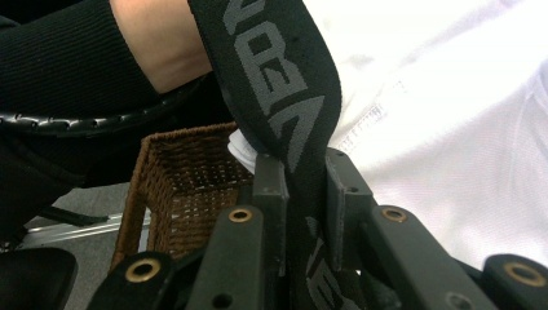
Input: Nearer to camera: the surface at 215,217, or the surface at 235,58? Reply in plain English.
Output: The surface at 235,58 is in front.
Input: Please tell me whether the surface at 303,165 or the surface at 213,156 is farther from the camera. Reply in plain English.
Output: Probably the surface at 213,156.
Input: From this vantage point, how far off is the surface at 317,229? Reply in plain English.
Output: Estimated at 0.079 meters.
Input: Please estimate how far the surface at 235,58 lies from the surface at 220,168. Reply in plain English.
Output: Best guess: 0.351 meters.
Input: How far is the surface at 215,217 located from the surface at 213,156? Reply in plain English.
Output: approx 0.086 meters
Input: How much distance separates the camera from the surface at 347,264? Reply in plain English.
Output: About 0.074 meters.
Input: Range to the surface at 220,168? Reply in plain English.
Output: Close to 0.419 meters.
Input: distance the surface at 317,229 and the surface at 347,264
Reply in plain English.
Output: Around 0.012 meters.
